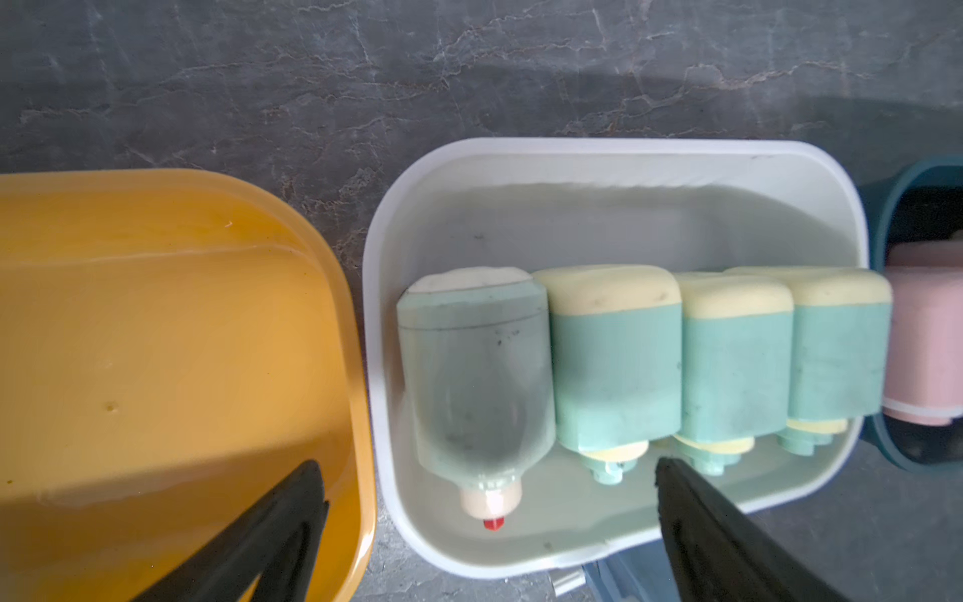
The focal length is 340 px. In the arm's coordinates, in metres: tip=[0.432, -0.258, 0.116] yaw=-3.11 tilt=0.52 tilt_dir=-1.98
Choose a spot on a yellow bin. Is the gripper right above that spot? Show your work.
Yellow bin: pixel (182, 377)
Spot straight below the gripper: (474, 455)
Gap right in the image ≈ -0.128 m
Gap up in the image ≈ 0.012 m
Image right, in the arm's axes = (cos(yaw), sin(yaw)) = (cos(-3.11), sin(-3.11)) = (-1.000, -0.032)
Image up, in the arm's axes = (-sin(yaw), cos(yaw)) = (0.032, -1.000)
Move = gap right × image right + gap up × image up = -0.128 × (-1.000, -0.032) + 0.012 × (0.032, -1.000) = (0.128, -0.008) m
Goal = tip + move = (0.432, -0.258) + (0.128, -0.008) = (0.560, -0.266) m
Length of the move = √(0.128² + (-0.008)²) = 0.128 m
Lined up (within 0.02 m)? 0.128 ≥ 0.02, so no
